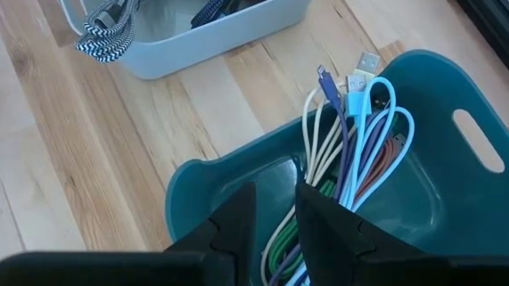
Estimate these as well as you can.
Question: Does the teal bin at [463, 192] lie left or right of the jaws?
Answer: Right.

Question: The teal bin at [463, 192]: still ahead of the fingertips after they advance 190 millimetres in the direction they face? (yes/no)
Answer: No.

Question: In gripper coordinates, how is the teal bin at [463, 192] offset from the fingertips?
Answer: Right by 147 millimetres; down by 52 millimetres; forward by 91 millimetres.

